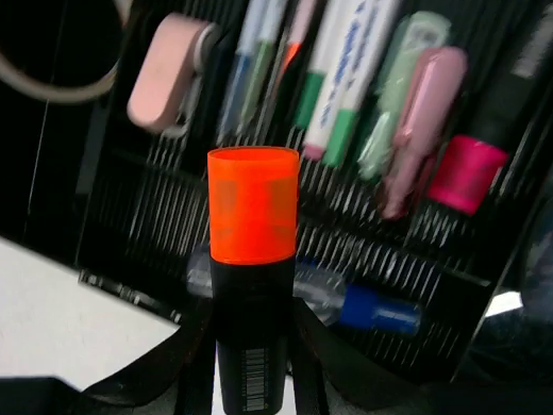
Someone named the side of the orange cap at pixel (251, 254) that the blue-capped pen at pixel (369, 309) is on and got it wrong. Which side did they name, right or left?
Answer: Left
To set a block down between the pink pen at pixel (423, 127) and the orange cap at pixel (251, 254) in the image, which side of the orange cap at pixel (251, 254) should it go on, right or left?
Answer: Right
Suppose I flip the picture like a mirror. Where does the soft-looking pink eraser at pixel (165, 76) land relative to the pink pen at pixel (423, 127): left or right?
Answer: Right
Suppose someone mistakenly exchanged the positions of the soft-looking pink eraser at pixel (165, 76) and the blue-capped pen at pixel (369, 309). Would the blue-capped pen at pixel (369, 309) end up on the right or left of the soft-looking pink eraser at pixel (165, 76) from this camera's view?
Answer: Left
